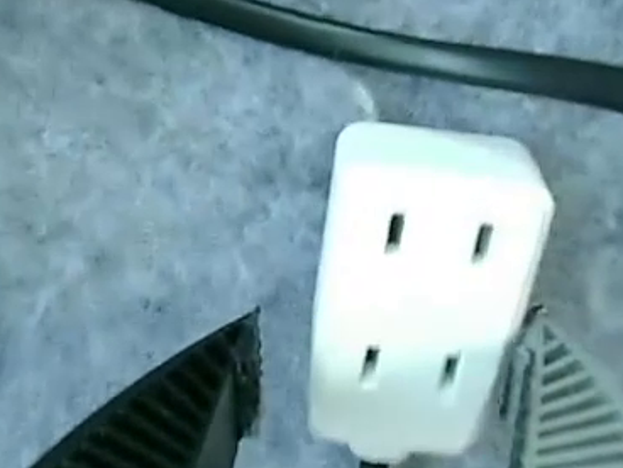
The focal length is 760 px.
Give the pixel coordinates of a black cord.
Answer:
[432,56]

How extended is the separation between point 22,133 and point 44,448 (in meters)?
0.064

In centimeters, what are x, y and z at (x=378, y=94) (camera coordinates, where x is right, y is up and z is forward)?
(1.0, 2.1, 11.6)

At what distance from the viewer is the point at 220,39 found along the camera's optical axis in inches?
4.49

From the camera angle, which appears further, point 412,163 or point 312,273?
point 312,273

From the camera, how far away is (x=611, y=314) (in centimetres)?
13.0

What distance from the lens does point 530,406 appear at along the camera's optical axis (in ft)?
0.338

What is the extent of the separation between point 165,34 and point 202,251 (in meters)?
0.036

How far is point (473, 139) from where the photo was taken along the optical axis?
11.2 cm

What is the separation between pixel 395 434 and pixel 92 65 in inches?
2.95

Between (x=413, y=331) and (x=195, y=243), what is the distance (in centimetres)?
4.0

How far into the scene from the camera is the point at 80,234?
0.129m

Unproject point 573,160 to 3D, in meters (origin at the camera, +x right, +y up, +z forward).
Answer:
(0.040, 0.011, 0.119)

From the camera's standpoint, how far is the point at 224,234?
128 millimetres

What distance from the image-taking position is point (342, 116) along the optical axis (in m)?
0.118

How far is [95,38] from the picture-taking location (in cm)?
11.5

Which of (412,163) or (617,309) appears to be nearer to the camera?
(412,163)

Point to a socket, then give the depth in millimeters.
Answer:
(424, 275), 109 millimeters
